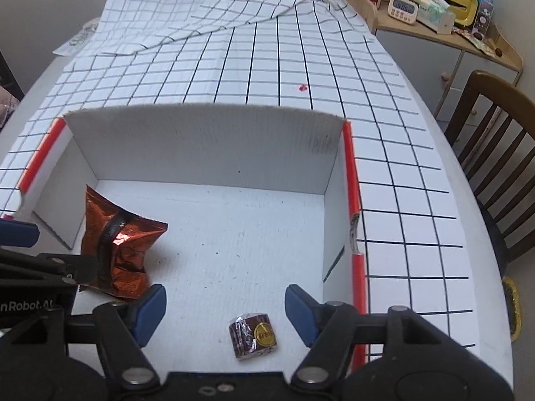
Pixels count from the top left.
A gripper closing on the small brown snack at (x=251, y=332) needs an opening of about 3.3 centimetres.
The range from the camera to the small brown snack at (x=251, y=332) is 22.2 centimetres.
